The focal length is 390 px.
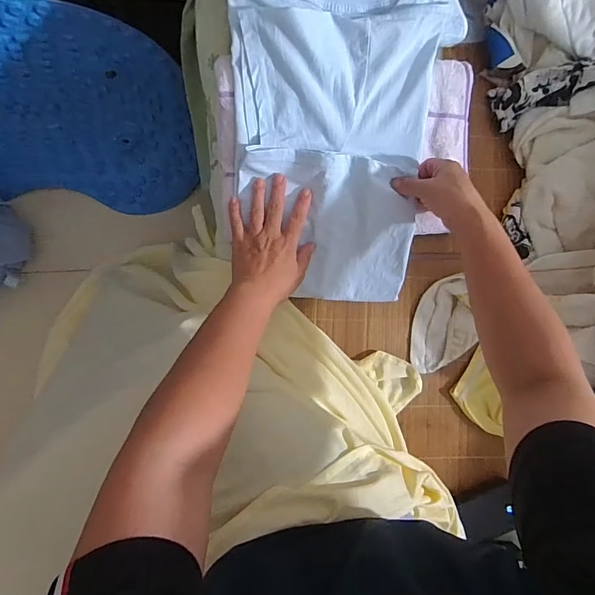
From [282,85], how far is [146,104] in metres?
0.45

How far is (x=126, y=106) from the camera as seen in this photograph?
798 mm

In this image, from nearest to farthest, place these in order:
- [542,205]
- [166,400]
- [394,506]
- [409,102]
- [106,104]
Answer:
[166,400], [394,506], [409,102], [542,205], [106,104]

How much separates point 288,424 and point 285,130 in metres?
0.36

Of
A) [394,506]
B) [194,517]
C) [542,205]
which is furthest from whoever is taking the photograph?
[542,205]

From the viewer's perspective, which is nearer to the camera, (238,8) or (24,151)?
(238,8)

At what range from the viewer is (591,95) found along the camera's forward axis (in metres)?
0.51

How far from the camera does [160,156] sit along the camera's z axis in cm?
90.7

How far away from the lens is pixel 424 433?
59.0cm

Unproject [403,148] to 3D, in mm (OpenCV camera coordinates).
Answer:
(144, -200, 508)

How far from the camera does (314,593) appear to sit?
27.8 cm

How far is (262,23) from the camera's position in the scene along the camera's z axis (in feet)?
1.48

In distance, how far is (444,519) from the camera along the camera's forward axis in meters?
0.52

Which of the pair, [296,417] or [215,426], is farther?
[296,417]

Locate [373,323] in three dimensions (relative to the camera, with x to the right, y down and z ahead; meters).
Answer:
(0.118, 0.039, 0.588)

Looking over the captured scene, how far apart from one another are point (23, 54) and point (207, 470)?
712 millimetres

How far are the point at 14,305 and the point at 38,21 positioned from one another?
631 millimetres

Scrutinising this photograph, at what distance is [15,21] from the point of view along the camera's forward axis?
0.59 metres

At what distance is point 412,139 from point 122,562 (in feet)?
1.70

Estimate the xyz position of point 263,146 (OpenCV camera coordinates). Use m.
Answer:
(-0.038, -0.182, 0.472)

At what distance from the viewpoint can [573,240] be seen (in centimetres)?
54.2

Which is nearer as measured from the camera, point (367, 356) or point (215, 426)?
point (215, 426)

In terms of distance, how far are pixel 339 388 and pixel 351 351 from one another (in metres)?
0.07
